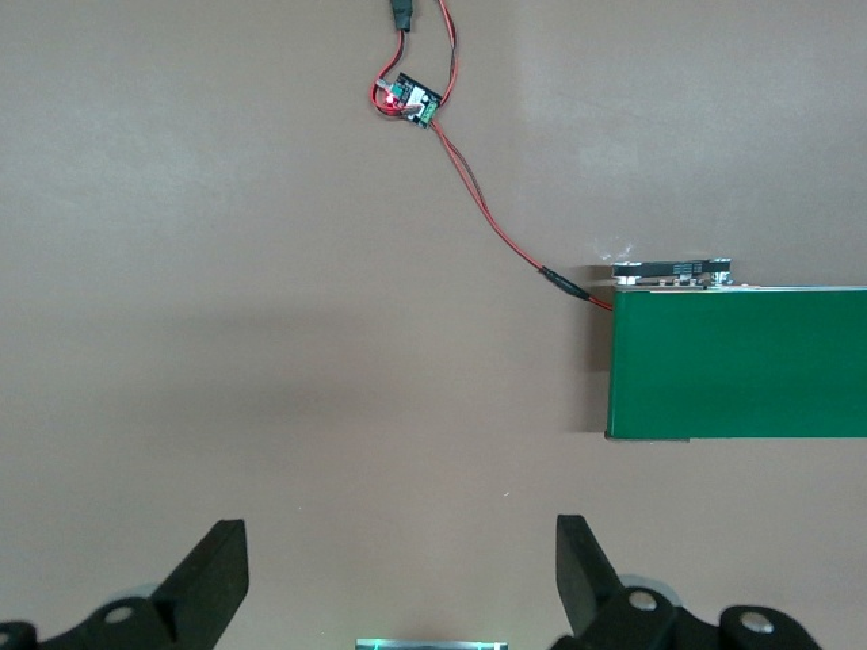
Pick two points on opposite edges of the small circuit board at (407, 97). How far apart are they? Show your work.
True span ≈ 4.9 cm
Opposite edges: (391, 88), (434, 113)
Span in the image = √((434 - 391)² + (113 - 88)²) = 50 px
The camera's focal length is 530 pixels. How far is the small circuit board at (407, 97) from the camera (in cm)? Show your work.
Distance from the camera = focal length × true span / span in the image = 530 × 4.9 / 50 = 51.9 cm
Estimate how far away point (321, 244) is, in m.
0.565
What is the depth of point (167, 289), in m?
0.583
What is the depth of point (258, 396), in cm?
60.6
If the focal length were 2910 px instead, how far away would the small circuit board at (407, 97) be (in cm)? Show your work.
Distance from the camera = focal length × true span / span in the image = 2910 × 4.9 / 50 = 285.2 cm
